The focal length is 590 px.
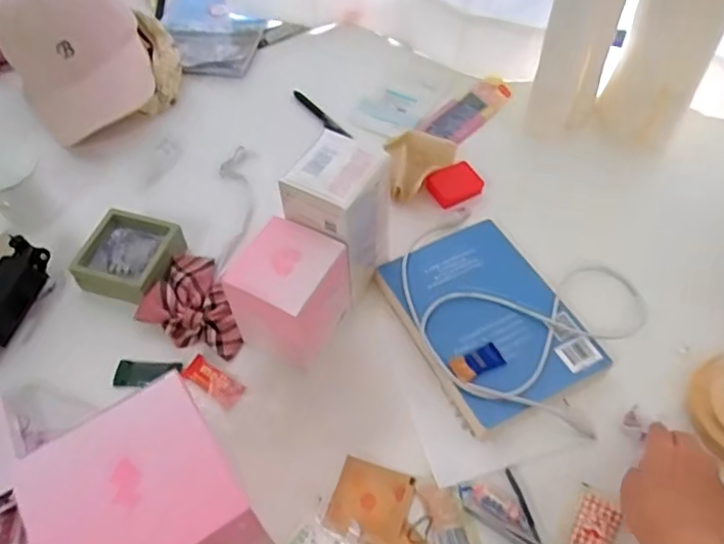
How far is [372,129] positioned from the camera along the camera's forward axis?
80.2 centimetres

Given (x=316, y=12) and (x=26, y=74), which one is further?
(x=316, y=12)

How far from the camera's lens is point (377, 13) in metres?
0.921

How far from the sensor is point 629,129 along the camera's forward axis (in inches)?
29.17

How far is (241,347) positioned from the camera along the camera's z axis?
61.2 centimetres

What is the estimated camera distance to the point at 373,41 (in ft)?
3.034

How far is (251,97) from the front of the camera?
831mm

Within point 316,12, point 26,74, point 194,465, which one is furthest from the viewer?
point 316,12

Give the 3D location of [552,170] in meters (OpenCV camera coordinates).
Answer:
(0.235, -0.125, 0.727)

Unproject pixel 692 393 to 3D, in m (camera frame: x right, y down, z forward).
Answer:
(0.313, 0.115, 0.558)

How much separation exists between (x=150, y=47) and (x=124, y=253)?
369 mm

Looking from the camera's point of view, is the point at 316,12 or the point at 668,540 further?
the point at 316,12

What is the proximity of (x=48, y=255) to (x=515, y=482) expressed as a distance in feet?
1.798

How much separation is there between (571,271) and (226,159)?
0.450 meters

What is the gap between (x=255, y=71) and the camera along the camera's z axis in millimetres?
868

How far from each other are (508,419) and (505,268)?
6.65 inches

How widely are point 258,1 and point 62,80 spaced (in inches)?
12.95

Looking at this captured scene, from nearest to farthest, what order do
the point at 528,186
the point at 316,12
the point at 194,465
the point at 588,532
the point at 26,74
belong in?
the point at 194,465, the point at 588,532, the point at 528,186, the point at 26,74, the point at 316,12

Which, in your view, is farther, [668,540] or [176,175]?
[176,175]

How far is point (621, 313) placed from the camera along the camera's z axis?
0.608 meters

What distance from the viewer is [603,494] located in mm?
518

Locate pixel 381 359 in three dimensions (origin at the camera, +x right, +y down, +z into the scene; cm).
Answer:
(2.0, 8.8, 59.4)

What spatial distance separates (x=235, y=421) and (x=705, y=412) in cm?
44.0
